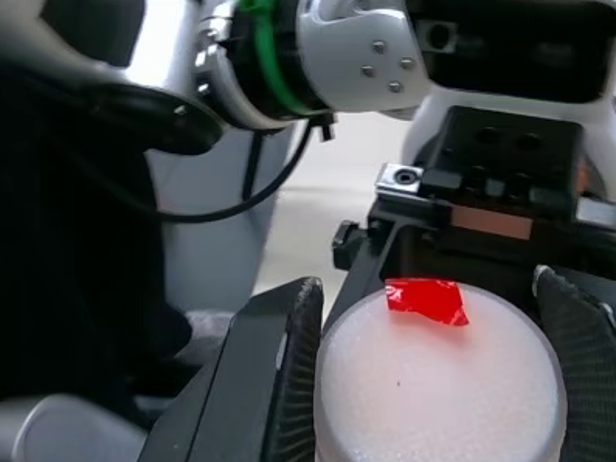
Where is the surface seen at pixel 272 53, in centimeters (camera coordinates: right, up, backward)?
(-1.5, 7.6, -26.7)

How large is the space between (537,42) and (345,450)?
0.076m

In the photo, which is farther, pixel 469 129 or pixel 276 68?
pixel 276 68

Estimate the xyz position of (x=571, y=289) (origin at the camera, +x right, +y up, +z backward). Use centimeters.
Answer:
(3.9, -0.9, -8.7)

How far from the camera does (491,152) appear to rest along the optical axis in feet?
0.451

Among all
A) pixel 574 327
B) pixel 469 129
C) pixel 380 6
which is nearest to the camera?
pixel 574 327

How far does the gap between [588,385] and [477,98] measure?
0.277 ft

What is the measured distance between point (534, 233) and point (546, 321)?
0.131 feet

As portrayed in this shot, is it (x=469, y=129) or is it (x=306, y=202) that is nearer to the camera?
(x=469, y=129)

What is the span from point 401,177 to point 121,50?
0.615ft

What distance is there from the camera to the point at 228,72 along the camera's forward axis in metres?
0.278

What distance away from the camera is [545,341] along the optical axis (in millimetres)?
88

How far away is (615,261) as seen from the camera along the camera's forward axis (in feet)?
0.430

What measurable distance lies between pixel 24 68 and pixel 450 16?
225 millimetres

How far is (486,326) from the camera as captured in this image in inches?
3.62

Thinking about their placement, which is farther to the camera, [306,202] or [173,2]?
[306,202]

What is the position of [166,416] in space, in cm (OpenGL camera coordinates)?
(-1.5, -2.0, -6.8)

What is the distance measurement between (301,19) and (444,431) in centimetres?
20.6

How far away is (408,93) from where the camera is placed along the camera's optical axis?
25.2 centimetres

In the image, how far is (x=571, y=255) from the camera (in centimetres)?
13.3

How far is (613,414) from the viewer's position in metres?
0.069

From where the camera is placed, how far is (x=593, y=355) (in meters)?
0.077

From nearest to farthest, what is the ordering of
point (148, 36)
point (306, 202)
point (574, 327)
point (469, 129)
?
1. point (574, 327)
2. point (469, 129)
3. point (148, 36)
4. point (306, 202)
